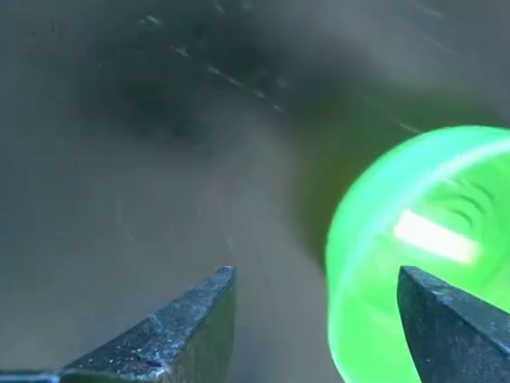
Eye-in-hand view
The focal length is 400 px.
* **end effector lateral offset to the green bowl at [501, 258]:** Right: 90 millimeters.
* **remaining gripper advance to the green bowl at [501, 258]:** 75 millimeters.
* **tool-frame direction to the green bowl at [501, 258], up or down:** Down.
